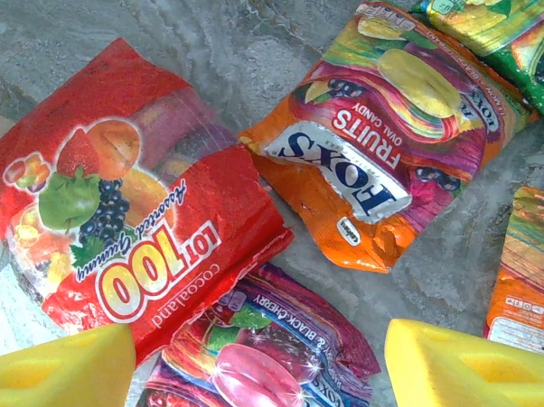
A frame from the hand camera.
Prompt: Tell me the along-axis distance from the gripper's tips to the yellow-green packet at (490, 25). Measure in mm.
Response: 158 millimeters

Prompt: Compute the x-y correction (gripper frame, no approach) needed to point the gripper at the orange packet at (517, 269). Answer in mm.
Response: 146 millimeters right, 44 millimeters down

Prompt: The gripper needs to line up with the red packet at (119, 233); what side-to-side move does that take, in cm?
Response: 7.2 centimeters left

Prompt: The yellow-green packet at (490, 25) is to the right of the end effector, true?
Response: Yes

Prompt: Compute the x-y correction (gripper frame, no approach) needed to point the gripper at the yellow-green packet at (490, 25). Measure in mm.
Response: 135 millimeters right, 80 millimeters up

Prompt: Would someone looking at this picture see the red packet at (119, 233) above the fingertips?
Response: Yes

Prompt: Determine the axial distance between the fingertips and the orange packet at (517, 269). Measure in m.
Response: 0.092 meters

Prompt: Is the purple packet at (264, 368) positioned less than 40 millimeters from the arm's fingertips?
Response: No

